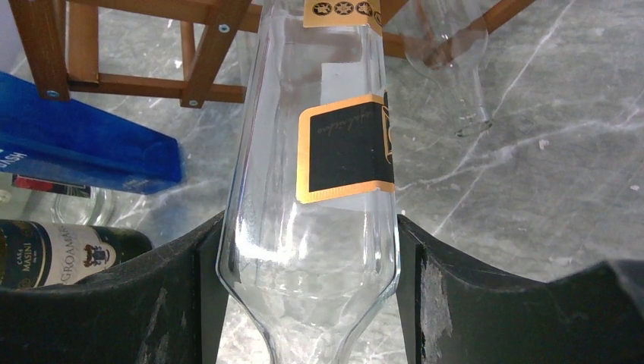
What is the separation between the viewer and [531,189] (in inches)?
11.57

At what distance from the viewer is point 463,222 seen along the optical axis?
30.4 centimetres

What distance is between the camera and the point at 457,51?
27.2 cm

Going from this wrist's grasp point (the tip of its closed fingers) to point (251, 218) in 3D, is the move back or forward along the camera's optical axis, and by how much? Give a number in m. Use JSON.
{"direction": "back", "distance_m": 0.031}

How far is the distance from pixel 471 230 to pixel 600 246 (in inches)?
3.93

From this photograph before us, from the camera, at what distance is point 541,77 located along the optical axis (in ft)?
1.022

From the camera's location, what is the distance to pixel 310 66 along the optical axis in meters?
0.145

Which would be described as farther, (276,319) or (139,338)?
(276,319)

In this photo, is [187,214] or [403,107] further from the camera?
[187,214]

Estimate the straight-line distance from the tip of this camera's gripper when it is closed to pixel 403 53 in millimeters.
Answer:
219

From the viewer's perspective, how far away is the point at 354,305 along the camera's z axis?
0.364ft

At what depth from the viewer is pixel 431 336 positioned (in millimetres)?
93

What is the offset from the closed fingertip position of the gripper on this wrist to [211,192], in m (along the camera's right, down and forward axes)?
(-0.130, -0.004, 0.234)

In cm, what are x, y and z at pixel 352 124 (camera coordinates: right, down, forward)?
(1.0, -2.2, 13.0)

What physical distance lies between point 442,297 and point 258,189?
72mm

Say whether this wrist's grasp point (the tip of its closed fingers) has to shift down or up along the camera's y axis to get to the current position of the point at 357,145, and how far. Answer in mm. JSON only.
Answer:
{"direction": "up", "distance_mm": 32}

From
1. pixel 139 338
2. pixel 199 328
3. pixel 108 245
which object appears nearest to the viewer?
pixel 139 338

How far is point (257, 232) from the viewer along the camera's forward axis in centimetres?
11.5

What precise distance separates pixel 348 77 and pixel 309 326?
0.100 m

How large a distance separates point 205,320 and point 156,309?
3.3 centimetres

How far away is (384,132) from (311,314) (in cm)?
7.4

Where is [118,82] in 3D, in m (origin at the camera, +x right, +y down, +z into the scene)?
(-0.178, -0.084, 0.278)

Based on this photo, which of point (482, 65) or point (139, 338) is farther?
point (482, 65)

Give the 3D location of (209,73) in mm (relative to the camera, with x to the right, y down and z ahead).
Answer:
(-99, -90, 274)

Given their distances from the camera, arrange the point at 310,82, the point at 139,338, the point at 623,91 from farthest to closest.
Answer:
the point at 623,91, the point at 310,82, the point at 139,338

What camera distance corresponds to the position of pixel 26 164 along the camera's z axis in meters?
0.271

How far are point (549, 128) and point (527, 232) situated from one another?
0.324 ft
